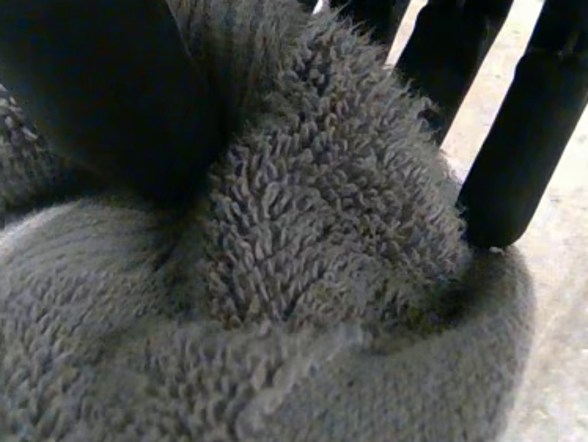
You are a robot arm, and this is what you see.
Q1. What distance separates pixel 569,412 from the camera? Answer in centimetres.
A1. 70.0 centimetres.

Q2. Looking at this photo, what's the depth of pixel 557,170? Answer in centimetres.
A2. 77.9 centimetres.

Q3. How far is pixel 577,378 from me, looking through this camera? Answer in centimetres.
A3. 70.6 centimetres.

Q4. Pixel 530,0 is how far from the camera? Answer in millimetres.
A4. 857 millimetres.

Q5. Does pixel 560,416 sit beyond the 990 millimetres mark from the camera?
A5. No.

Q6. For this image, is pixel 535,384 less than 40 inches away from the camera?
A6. Yes.

